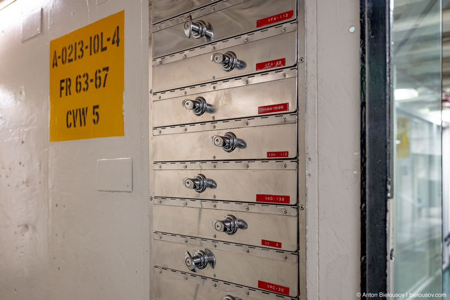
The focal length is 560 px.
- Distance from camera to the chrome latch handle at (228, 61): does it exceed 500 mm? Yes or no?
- yes
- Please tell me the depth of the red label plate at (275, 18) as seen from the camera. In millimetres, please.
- 875 mm
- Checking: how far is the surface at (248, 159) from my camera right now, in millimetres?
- 899 mm
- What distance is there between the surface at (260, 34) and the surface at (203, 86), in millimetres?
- 139 mm
